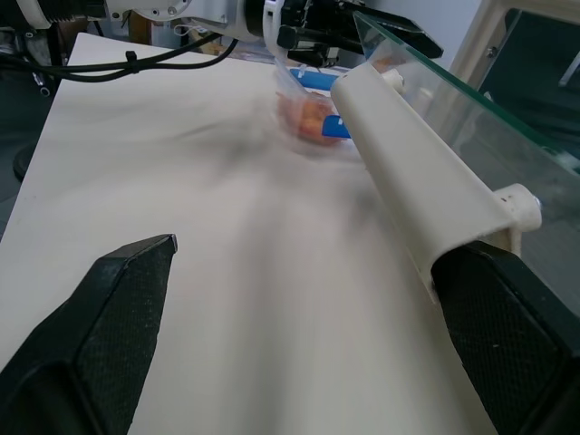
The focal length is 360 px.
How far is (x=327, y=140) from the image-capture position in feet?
1.338

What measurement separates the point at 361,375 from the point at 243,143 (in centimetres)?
26.4

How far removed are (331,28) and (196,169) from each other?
0.523ft

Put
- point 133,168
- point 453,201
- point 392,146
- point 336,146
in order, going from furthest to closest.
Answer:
point 336,146 > point 133,168 > point 392,146 > point 453,201

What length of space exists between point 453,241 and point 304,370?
0.129 meters

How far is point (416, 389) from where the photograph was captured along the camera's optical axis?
186mm

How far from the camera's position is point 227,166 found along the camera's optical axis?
0.334 metres

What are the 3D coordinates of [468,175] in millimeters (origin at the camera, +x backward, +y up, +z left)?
(-92, 10, -47)

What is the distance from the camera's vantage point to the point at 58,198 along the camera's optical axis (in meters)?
0.255

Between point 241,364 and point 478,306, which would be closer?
point 478,306

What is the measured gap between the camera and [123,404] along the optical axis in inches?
2.62

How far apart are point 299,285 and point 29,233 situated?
173mm

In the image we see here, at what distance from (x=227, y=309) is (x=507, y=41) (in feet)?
0.817

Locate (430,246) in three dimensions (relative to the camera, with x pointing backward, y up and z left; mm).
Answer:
(-84, -7, -34)

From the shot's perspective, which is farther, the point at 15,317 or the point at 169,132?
the point at 169,132

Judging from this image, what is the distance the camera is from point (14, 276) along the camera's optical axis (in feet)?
0.636

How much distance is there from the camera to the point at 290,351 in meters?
0.189

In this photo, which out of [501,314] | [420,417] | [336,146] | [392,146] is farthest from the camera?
[336,146]

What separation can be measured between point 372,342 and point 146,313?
0.159m

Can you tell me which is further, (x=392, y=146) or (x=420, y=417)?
(x=420, y=417)

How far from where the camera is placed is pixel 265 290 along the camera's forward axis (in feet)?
0.722

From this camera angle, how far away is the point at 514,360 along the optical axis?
6.3 cm

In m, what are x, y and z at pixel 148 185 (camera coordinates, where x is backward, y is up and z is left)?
(-0.288, 0.024, 0.111)
